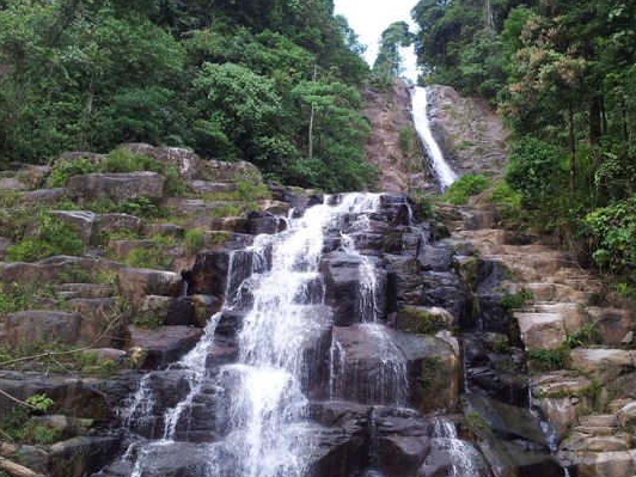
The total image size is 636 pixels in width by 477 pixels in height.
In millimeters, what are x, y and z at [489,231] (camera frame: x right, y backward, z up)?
(5202, -17508, 218)

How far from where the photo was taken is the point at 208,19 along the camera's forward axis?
88.5 feet

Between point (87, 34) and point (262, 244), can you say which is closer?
point (262, 244)

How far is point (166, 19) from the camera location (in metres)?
26.4

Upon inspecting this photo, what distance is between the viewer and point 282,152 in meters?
22.3

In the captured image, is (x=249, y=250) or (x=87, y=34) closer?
(x=249, y=250)

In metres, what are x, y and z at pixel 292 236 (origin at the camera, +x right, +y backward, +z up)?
(-0.67, -15.44, 0.06)

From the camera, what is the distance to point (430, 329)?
1181cm

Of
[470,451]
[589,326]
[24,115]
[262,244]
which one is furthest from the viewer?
[24,115]

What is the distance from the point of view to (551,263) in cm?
1452

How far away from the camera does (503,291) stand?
44.4 feet

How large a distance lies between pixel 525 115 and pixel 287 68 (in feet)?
38.8

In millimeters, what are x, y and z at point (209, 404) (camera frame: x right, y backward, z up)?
(-1870, -10201, -2879)

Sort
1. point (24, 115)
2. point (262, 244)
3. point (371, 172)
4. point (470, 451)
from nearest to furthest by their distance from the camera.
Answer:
point (470, 451) < point (262, 244) < point (24, 115) < point (371, 172)

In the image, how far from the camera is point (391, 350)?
1098cm

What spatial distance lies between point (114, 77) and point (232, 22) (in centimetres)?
836

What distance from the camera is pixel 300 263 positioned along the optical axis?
14.2 meters

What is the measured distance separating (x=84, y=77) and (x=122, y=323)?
1222 cm

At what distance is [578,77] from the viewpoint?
14868 millimetres

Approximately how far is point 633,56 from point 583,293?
5.89m

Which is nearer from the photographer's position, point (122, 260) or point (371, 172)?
point (122, 260)

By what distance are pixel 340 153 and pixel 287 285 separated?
13.2 meters

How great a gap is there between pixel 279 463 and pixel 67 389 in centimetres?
374
